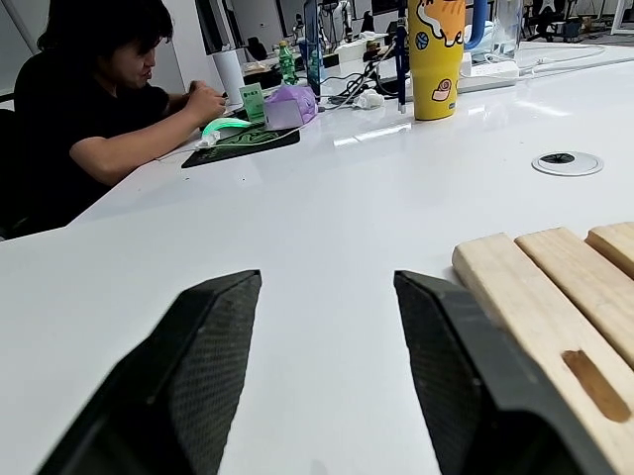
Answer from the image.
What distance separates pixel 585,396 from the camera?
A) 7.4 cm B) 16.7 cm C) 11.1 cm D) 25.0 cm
C) 11.1 cm

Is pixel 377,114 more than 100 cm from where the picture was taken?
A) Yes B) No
B) No

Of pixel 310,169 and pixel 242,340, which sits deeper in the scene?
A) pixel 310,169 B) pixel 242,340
A) pixel 310,169

